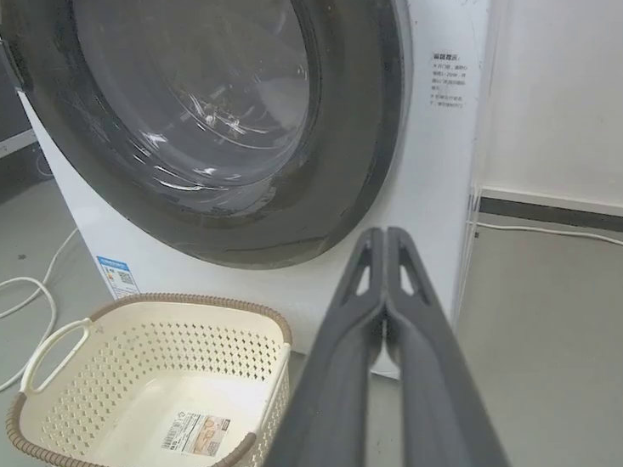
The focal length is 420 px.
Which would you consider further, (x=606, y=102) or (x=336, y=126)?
(x=606, y=102)

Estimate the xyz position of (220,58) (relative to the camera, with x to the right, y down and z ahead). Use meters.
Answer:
(-0.104, -0.202, 0.491)

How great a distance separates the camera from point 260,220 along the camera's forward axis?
1.610 feet

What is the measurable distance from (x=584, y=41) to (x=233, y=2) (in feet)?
2.140

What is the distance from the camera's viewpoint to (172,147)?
1.898 ft

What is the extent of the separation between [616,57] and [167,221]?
0.820 m

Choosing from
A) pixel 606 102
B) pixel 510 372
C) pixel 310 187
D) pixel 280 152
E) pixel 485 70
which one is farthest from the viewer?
pixel 606 102

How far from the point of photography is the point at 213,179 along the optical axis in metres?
0.557

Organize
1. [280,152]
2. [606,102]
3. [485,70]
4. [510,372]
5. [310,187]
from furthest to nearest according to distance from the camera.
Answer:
[606,102], [510,372], [280,152], [310,187], [485,70]

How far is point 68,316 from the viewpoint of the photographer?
2.856 feet

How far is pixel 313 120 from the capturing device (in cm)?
39.2

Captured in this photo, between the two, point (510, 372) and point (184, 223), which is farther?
point (510, 372)

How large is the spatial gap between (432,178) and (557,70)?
56.0 centimetres

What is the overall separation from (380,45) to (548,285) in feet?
2.207

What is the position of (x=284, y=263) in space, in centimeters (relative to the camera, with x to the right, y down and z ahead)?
(-3.2, 3.6, 51.1)

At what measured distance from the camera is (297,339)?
66.1cm

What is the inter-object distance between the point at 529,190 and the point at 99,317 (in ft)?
2.850

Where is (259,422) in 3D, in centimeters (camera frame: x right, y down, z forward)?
(-5.6, 20.6, 47.3)

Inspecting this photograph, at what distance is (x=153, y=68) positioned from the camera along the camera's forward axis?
54.1 centimetres

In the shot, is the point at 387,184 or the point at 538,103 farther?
the point at 538,103

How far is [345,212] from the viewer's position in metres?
0.422

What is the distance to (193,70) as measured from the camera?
517 mm

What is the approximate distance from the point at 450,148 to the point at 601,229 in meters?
0.723
